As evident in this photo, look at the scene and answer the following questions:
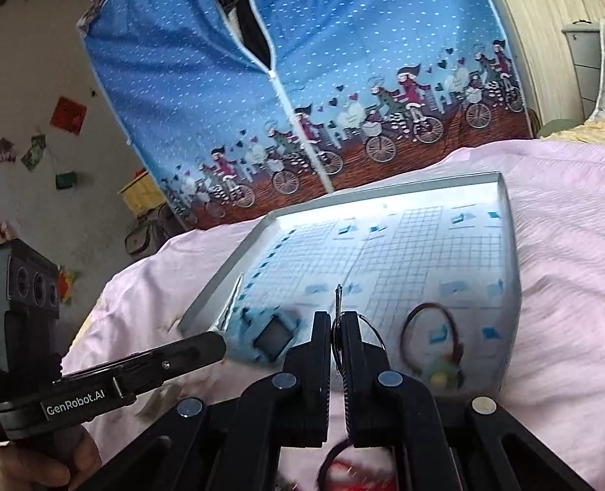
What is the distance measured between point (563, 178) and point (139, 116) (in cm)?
140.3

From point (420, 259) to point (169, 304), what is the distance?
38.7cm

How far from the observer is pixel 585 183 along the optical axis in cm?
20.2

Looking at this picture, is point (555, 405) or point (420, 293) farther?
point (420, 293)

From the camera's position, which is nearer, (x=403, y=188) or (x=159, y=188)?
(x=403, y=188)

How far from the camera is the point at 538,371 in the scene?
13.5 centimetres

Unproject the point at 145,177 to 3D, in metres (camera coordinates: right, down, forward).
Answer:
(-0.877, -0.371, 1.485)

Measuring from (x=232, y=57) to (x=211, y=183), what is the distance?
510 mm

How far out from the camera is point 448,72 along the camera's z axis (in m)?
0.731

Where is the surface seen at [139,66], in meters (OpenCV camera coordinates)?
(-0.701, -0.733, 0.968)

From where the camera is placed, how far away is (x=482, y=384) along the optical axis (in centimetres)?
15.2

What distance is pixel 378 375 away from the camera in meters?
0.078

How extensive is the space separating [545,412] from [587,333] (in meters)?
0.062

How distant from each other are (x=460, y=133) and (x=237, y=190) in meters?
0.845

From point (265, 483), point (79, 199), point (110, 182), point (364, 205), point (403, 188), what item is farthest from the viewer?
point (110, 182)

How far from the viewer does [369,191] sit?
0.378 meters

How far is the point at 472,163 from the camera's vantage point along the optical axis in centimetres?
38.7

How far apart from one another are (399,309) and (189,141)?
1104mm

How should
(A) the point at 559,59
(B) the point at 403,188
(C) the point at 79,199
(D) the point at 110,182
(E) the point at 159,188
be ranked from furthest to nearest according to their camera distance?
(D) the point at 110,182 → (C) the point at 79,199 → (E) the point at 159,188 → (A) the point at 559,59 → (B) the point at 403,188

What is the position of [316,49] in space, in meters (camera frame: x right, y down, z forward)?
(0.027, -0.608, 0.797)

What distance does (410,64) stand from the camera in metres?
0.746

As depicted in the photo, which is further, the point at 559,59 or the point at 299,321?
the point at 559,59

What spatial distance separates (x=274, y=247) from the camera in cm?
44.5
